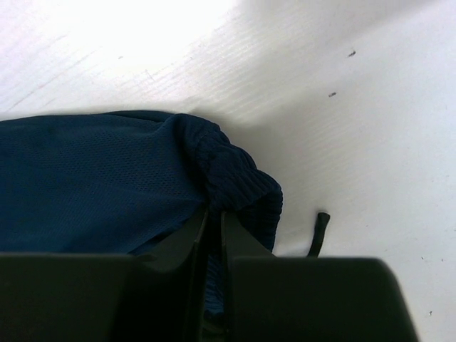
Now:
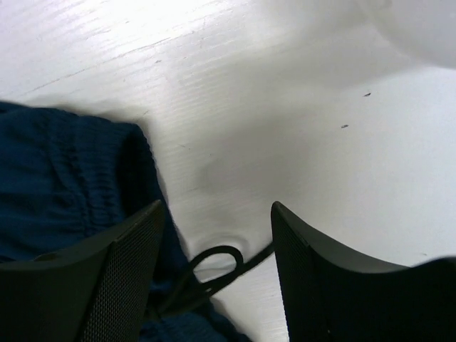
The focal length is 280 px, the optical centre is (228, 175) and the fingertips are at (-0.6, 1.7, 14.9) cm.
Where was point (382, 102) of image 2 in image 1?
[371, 59]
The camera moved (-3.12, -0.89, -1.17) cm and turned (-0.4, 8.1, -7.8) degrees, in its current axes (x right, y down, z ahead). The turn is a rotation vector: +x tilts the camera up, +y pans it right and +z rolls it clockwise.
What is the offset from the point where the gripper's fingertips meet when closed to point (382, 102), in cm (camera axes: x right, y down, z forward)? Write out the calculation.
Match in image 1: (371, 59)
Lens distortion: small
With the camera's turn undone = (371, 59) rotated by (0.4, -8.1, 7.8) degrees = (338, 81)
Shift in x = 338 - 382 = -44 px
Pixels from centre = 338 - 228 = 110 px
Depth = (focal length * move right - pixels from centre * move ahead) / shift = (280 * (-3.12) - 110 * (-1.17)) / (-44) = (-873.6 - (-128.7)) / (-44) = -744.9 / (-44) = 16.9 cm
Right of the camera: about 9.5 cm
Down from the camera: about -4.5 cm
From the fingertips = (right, down, depth) - fingertips = (9.5, -4.5, 16.9) - (-0.6, 1.7, 14.9) = (10.1, -6.2, 2.0) cm
Between the fingers? no
